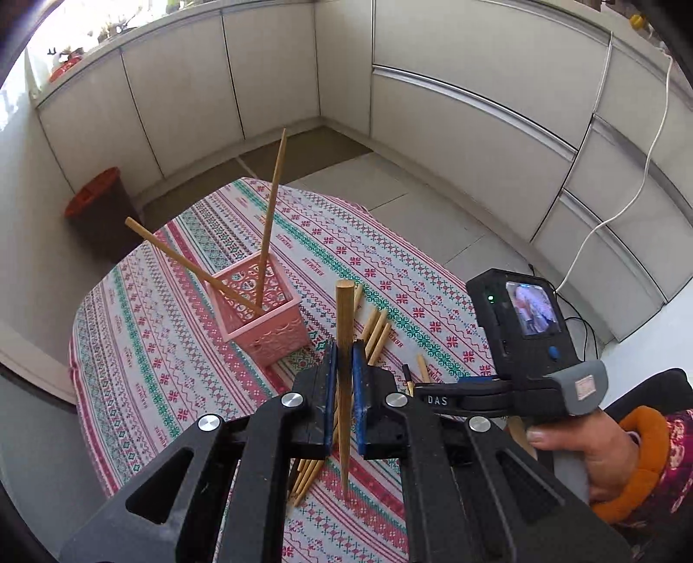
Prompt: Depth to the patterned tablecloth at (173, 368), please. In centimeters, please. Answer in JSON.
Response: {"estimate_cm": 28.2}

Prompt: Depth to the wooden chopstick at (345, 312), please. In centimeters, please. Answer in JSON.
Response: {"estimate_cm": 10.4}

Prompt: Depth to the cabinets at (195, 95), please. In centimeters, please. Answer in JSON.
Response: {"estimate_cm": 71.8}

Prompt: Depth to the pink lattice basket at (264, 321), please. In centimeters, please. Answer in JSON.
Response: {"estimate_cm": 21.8}

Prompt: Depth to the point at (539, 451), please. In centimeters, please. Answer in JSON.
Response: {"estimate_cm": 10.9}

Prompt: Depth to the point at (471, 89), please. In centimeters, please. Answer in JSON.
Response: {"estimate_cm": 51.2}

